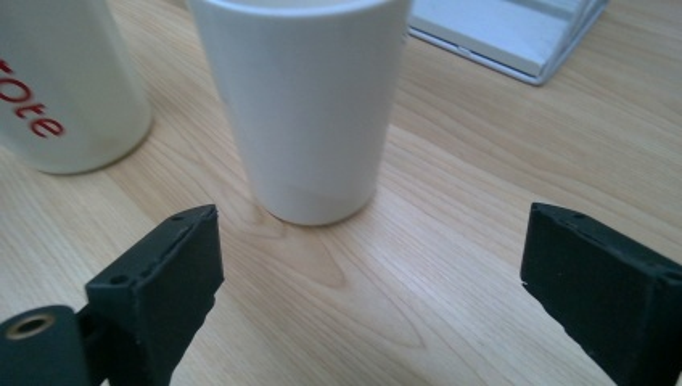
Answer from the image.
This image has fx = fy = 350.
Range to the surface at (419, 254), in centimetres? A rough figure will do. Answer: 16 cm
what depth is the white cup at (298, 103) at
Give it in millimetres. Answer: 108 mm
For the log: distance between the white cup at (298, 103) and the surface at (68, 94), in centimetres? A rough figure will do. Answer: 11 cm
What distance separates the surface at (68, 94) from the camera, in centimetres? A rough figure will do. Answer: 15 cm
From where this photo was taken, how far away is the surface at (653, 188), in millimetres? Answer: 188 mm
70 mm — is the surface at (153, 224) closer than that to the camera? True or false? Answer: false
